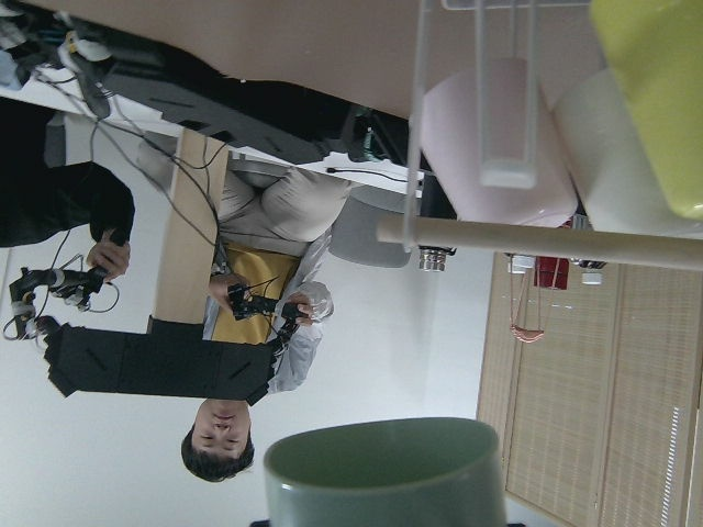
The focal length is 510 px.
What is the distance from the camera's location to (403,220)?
8.54 inches

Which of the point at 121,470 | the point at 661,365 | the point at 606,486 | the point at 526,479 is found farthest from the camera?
the point at 121,470

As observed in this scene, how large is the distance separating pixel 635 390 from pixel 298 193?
1.154 metres

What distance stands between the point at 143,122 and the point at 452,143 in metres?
0.929

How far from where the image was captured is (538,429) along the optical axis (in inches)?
74.16

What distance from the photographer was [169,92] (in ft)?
1.654

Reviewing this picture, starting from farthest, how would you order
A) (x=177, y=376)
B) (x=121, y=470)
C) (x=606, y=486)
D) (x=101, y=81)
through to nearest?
(x=121, y=470)
(x=606, y=486)
(x=177, y=376)
(x=101, y=81)

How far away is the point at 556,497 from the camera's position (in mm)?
1739

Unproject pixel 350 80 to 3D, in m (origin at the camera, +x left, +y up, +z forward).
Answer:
(0.001, 0.174, 0.479)

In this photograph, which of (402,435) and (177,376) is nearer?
(402,435)

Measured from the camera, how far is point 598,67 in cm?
39.4

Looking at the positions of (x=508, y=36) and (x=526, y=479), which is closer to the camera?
(x=508, y=36)

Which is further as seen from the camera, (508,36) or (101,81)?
(101,81)

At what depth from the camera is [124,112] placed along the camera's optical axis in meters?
0.979

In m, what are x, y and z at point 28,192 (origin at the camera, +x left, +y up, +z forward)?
(0.868, 0.198, 1.364)

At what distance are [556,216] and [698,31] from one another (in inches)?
4.39

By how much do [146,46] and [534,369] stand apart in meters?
1.858

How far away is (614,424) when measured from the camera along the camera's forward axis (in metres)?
1.576

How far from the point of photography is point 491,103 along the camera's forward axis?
0.826 feet

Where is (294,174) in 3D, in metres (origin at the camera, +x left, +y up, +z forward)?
(0.156, 0.252, 1.392)

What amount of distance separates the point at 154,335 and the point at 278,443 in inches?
36.13

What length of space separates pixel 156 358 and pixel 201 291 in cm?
15.8

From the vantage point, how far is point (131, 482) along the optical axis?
86.48 inches
